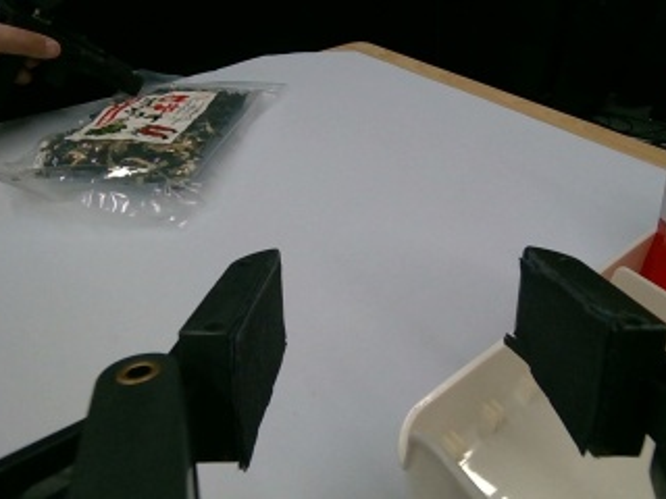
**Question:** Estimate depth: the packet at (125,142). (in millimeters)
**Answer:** 406 mm

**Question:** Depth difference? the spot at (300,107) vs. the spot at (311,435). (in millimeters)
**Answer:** 284 mm

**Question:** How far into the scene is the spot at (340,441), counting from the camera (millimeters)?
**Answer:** 212 mm

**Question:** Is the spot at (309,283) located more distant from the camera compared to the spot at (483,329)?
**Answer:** Yes

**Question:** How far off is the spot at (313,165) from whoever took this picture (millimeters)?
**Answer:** 403 mm

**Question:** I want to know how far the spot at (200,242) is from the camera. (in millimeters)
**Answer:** 332 mm

